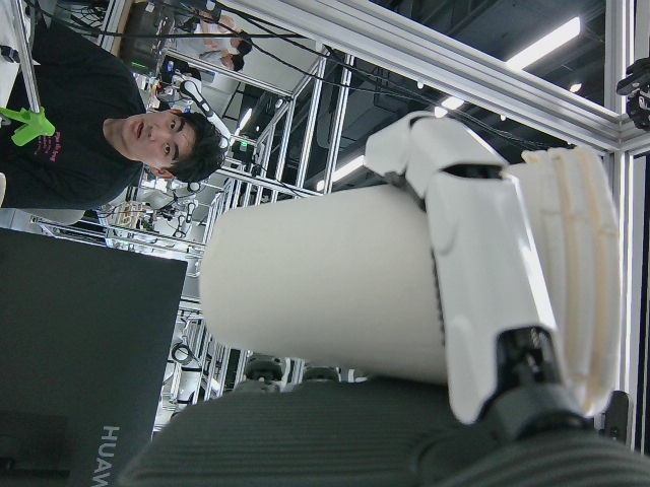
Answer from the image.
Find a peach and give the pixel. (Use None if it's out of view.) None
Which sits further from the lens, the point at (516, 278) or the point at (63, 254)? Reply in plain English. Of the point at (63, 254) and the point at (516, 278), the one sitting further away is the point at (63, 254).
How far away from the viewer does the point at (47, 147) sit? Reply in plain English. The point at (47, 147) lies at roughly 1208 millimeters from the camera.
Can the camera see the white cup right now? True or false? true
